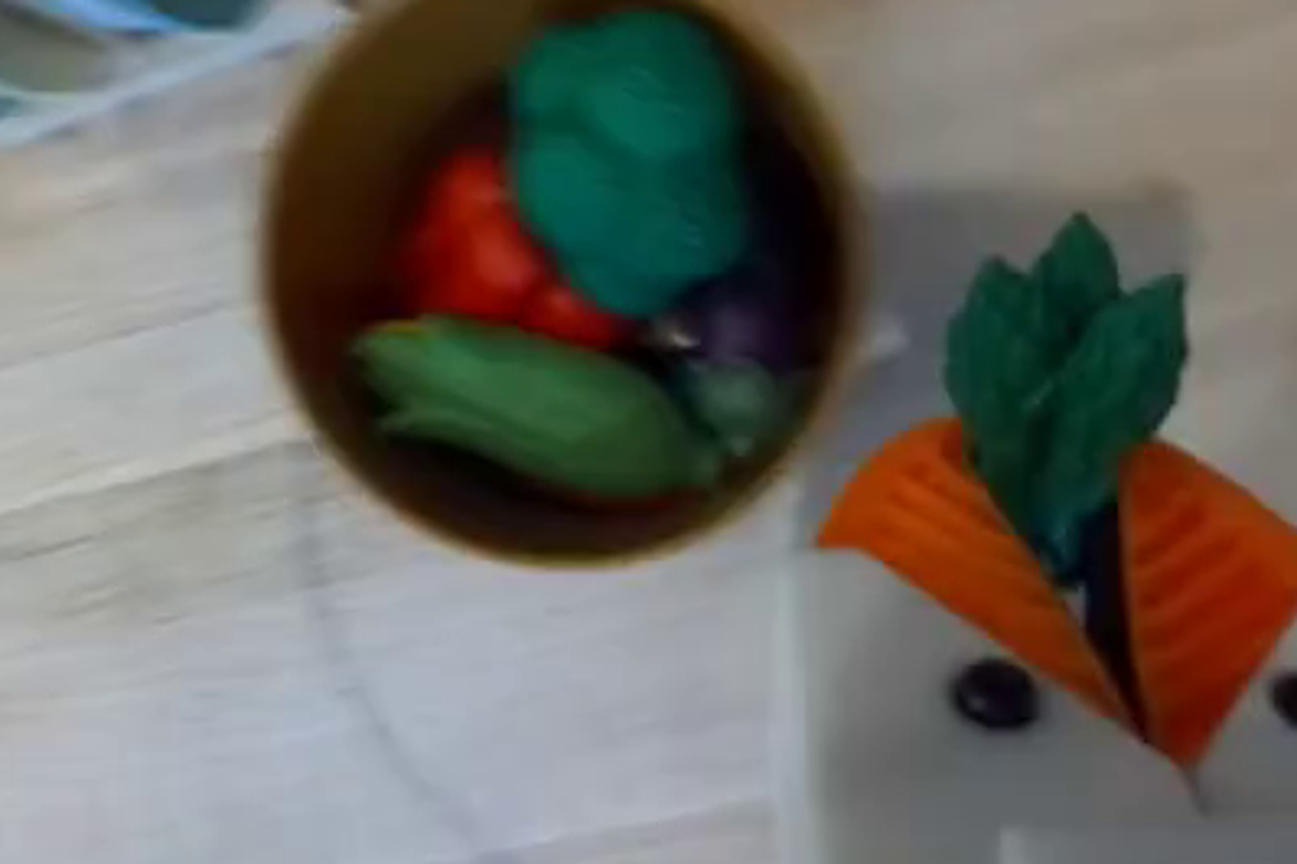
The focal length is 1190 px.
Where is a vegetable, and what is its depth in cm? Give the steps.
Location: (516, 396)
Endpoints: (359, 359), (719, 462)
Size in pixels = √((719 - 359)² + (462 - 359)²) = 374 px
Physical size ≈ 9.2 cm
Depth = focal length · physical size / size in pixels = 1190 · 9.2 / 374 = 29.3 cm
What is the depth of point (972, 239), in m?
0.351
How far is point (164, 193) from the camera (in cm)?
37.8
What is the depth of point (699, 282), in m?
0.286
